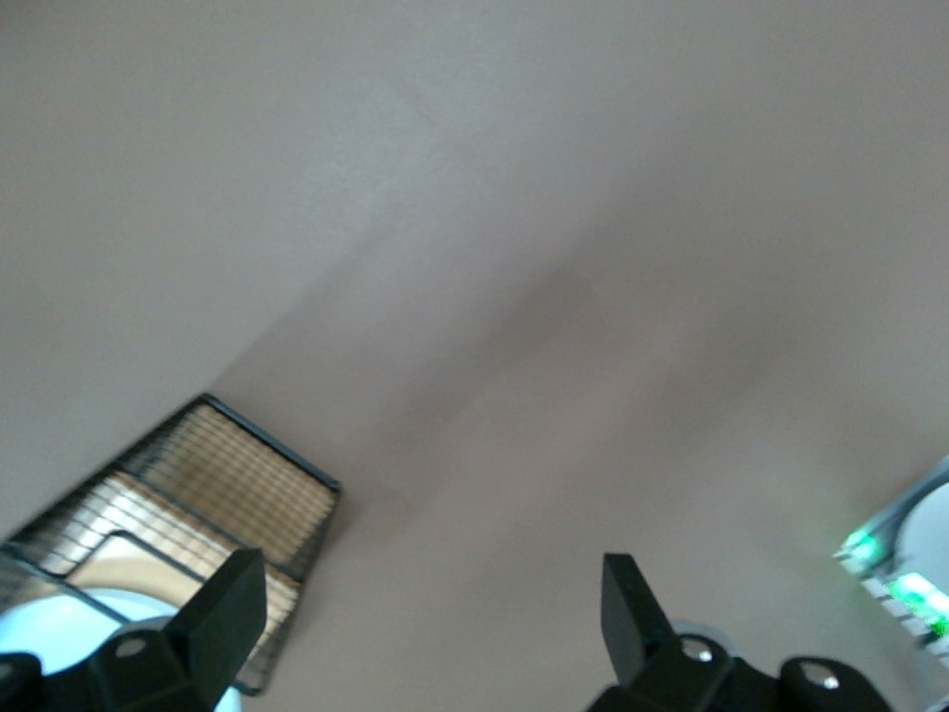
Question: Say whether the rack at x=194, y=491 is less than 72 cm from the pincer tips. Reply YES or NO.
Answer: YES

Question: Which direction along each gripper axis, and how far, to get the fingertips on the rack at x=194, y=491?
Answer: 20.5 cm to the left, 7.4 cm down and 27.0 cm forward

